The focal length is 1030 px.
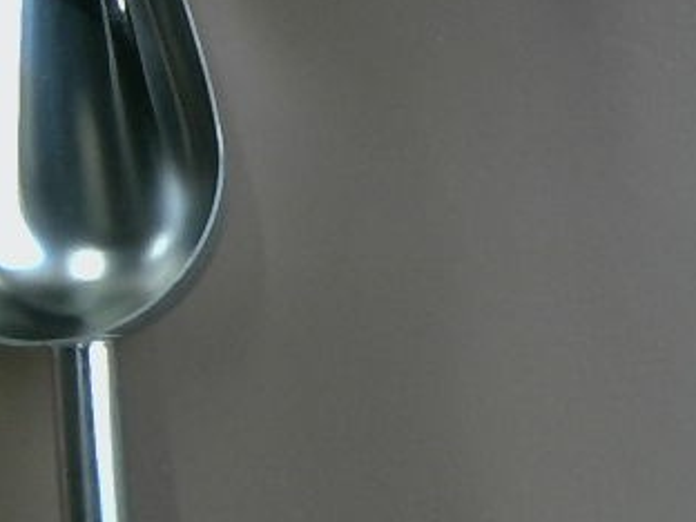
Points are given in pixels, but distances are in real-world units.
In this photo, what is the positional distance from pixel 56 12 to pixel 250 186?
79 mm

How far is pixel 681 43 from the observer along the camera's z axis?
12.35 inches

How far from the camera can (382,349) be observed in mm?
333

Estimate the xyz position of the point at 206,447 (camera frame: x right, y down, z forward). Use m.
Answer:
(-0.045, 0.059, 0.343)

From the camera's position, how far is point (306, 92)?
1.095 feet

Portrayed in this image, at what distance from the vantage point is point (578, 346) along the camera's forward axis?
323 mm

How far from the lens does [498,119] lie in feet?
1.06

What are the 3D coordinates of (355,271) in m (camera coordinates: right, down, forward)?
(0.003, 0.003, 0.334)

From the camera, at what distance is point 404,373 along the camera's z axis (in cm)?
33.2

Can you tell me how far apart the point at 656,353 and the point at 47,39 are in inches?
8.35

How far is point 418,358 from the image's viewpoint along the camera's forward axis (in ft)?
1.09

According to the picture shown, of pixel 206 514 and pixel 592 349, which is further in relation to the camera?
pixel 206 514

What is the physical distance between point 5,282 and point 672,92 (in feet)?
0.69

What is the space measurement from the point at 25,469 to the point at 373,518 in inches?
4.49

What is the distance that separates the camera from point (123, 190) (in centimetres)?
32.3

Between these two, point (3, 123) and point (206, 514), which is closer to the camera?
point (3, 123)

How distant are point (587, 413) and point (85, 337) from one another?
15.4 centimetres

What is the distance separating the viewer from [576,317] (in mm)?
322

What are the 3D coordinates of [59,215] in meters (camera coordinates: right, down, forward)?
(-0.086, -0.014, 0.321)

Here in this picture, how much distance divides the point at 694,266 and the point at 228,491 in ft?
0.54

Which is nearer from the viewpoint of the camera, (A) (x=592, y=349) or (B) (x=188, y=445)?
(A) (x=592, y=349)
